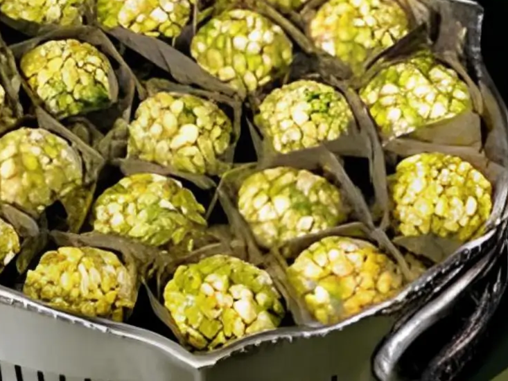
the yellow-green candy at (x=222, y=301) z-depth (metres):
0.36
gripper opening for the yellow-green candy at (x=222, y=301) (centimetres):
3
